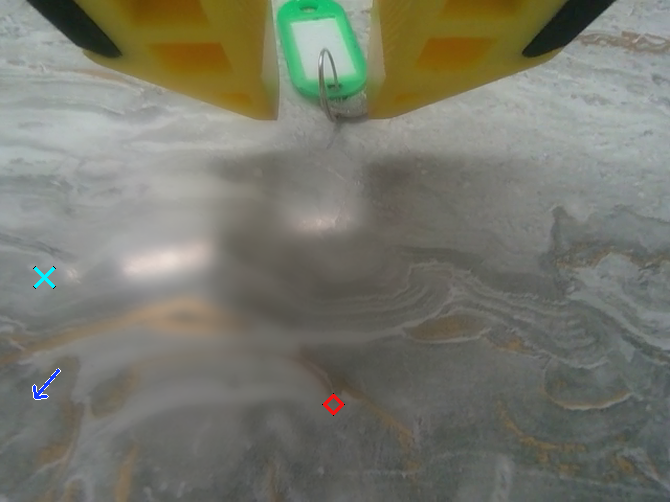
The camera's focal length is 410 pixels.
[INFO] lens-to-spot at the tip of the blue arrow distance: 8 cm
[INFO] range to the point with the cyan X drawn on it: 9 cm
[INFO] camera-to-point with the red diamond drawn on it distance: 8 cm
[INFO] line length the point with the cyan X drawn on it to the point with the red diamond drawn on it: 7 cm
